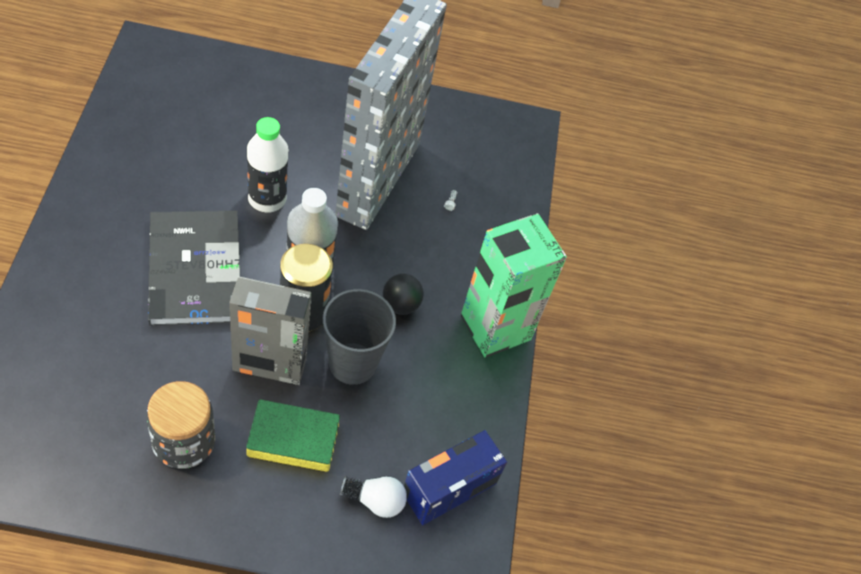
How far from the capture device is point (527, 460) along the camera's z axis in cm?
220.2

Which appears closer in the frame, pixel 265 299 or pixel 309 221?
pixel 265 299

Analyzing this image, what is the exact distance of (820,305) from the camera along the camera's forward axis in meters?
2.535

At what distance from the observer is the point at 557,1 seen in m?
2.966

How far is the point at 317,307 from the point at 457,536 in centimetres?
34.5

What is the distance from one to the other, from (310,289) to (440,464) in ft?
0.903

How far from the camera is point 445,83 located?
276.8 centimetres

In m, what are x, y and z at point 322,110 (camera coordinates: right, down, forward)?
(-0.170, -0.277, 1.633)

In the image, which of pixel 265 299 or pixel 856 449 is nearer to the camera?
pixel 265 299

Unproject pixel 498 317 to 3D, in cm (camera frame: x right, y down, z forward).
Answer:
(8.8, 3.9, 134.4)

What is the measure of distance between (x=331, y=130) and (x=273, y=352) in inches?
17.69

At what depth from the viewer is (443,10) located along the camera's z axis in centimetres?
138.2

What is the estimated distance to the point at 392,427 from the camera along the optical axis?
4.439 feet

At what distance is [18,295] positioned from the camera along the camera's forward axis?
4.537 feet

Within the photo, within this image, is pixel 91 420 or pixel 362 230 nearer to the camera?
pixel 91 420

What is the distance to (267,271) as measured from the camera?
1.457 meters

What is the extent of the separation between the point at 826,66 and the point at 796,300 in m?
0.865
